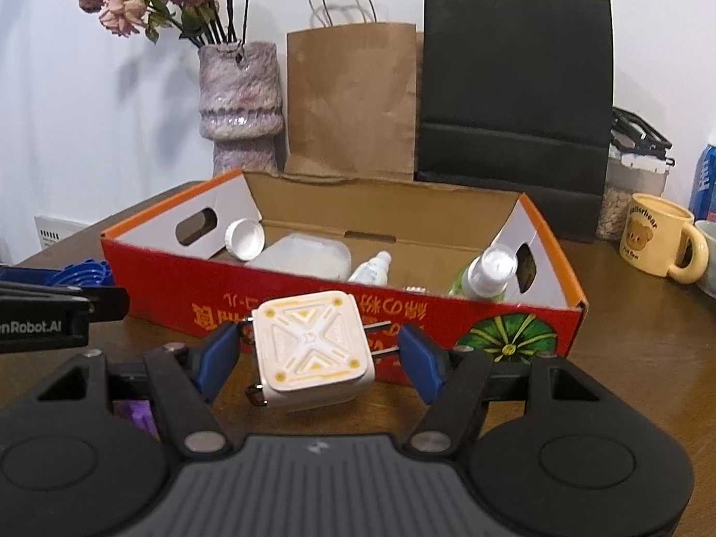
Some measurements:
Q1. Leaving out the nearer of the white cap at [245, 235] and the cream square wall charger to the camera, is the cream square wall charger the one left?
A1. No

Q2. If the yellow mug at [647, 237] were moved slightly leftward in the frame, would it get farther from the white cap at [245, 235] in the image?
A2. No

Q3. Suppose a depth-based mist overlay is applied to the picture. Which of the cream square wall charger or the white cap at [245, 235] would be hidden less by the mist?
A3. The cream square wall charger

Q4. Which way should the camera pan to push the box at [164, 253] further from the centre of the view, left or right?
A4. Right

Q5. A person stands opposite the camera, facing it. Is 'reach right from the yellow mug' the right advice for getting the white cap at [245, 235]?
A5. Yes

